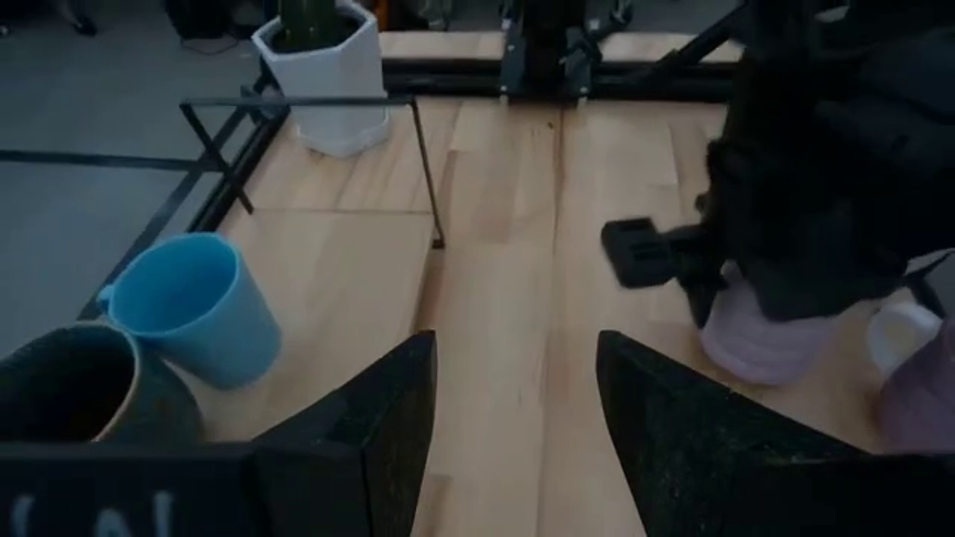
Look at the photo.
Query: How far must I translate sideways so my jaws align with the handle at column 906, row 313 (m)? Use a full sentence.
Result: Centering the tool tip on the handle at column 906, row 313 calls for a sideways translation of 0.301 m to the right.
Query: Along the approach direction, how far is the blue mug at column 184, row 299 past the fingertips (m)? Use a full sentence.
Result: The approach depth from the fingertips to the blue mug at column 184, row 299 is about 0.243 m.
Query: From the camera, how far is the handle at column 906, row 313 (m)? Use a full sentence.
Result: The scene depth at the handle at column 906, row 313 is 0.350 m.
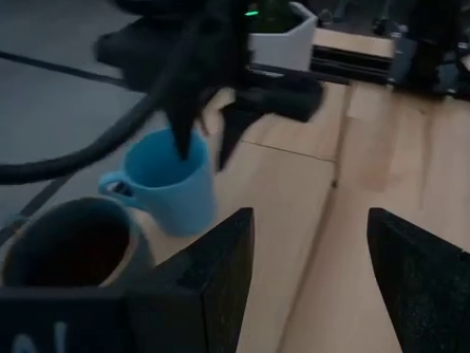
Query: How far must I translate sideways so my jaws align with the handle at column 115, row 178 (m)? Use a full sentence.
Result: Centering the tool tip on the handle at column 115, row 178 calls for a sideways translation of 0.180 m to the left.
Query: Along the approach direction, how far is the handle at column 115, row 178 past the fingertips (m)? Use a full sentence.
Result: The approach depth from the fingertips to the handle at column 115, row 178 is about 0.218 m.
Query: From the camera, how far is the brown mug at column 79, row 246 (m)? Use a full sentence.
Result: The scene depth at the brown mug at column 79, row 246 is 0.303 m.
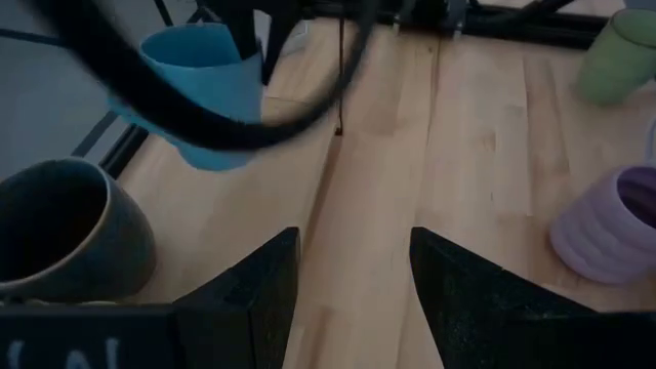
Query: How far must I translate sideways so my jaws align with the dark brown mug at column 85, row 247 (m)? Use a full sentence.
Result: Centering the tool tip on the dark brown mug at column 85, row 247 calls for a sideways translation of 0.169 m to the left.
Query: Along the approach direction, how far is the ribbed purple mug at column 602, row 234 past the fingertips (m)? Use a full sentence.
Result: The approach depth from the fingertips to the ribbed purple mug at column 602, row 234 is about 0.175 m.
Query: From the camera, how far is the dark brown mug at column 85, row 247 (m)? Use a full sentence.
Result: The scene depth at the dark brown mug at column 85, row 247 is 0.213 m.
